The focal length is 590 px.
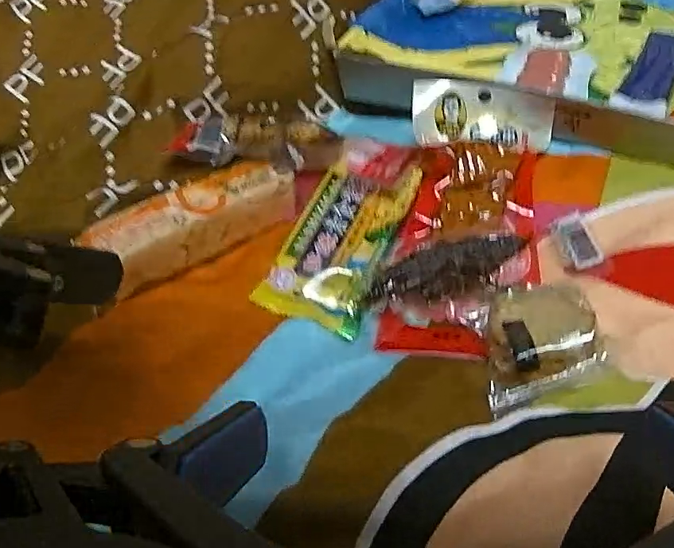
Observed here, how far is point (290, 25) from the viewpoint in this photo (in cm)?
38.9

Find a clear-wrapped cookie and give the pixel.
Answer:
[542,341]

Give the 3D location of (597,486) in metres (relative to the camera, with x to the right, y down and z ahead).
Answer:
(0.088, 0.076, 0.183)

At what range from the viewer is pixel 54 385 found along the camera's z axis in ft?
0.762

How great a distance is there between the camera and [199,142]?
12.78 inches

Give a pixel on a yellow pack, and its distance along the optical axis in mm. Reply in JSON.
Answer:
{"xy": [338, 228], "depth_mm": 306}

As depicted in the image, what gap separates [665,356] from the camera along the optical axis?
0.239 metres

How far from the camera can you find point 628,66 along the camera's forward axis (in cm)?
36.6

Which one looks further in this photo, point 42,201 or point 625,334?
point 42,201

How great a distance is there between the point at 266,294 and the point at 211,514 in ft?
0.734

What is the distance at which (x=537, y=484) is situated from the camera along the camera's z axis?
19.0cm

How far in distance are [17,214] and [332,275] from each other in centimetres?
19.5

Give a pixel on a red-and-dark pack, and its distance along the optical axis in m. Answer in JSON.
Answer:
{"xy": [451, 271], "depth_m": 0.279}

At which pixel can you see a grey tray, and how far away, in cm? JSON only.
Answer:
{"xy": [609, 134], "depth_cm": 29.9}

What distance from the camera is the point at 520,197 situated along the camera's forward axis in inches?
11.83

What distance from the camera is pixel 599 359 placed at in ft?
0.737

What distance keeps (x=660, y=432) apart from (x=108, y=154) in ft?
1.098

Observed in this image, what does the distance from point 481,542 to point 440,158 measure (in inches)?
8.19

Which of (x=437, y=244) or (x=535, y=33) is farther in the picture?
(x=535, y=33)

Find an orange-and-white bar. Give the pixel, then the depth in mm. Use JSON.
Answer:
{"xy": [187, 221], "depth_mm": 288}

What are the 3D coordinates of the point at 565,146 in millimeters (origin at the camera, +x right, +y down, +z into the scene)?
(132, -75, 321)
